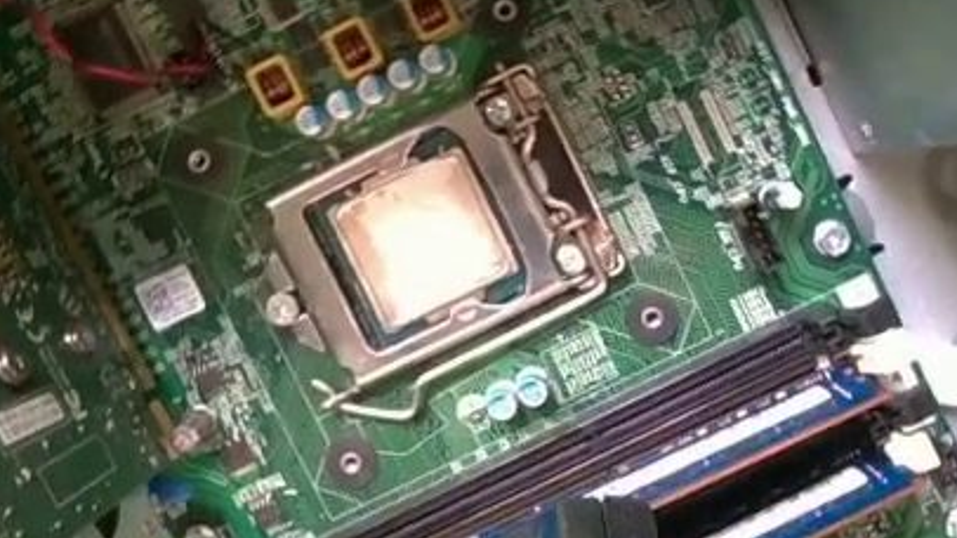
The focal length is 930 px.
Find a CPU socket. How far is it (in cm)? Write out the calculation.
Location: (434, 248)
Endpoints: (293, 332), (581, 174)
Apparent size = √((581 - 293)² + (332 - 174)²) = 328 px
Physical size ≈ 7.2 cm
Depth = focal length × physical size / apparent size = 930 × 7.2 / 328 = 20.4 cm
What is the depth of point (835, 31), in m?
0.193
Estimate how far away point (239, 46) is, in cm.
20.4
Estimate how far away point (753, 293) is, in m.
0.207
